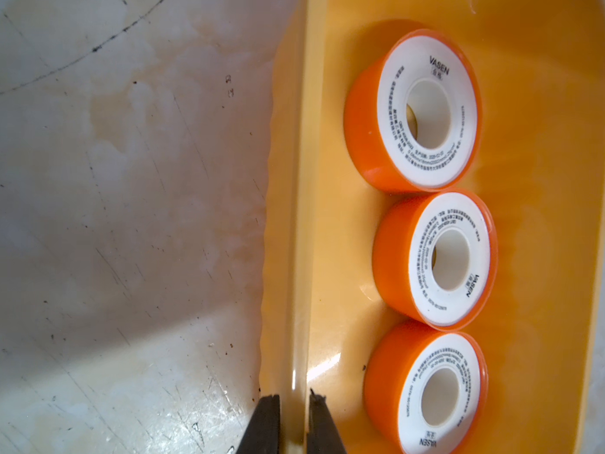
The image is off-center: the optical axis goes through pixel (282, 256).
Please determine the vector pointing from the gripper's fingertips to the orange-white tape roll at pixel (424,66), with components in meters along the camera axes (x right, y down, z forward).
[0.065, -0.133, 0.043]
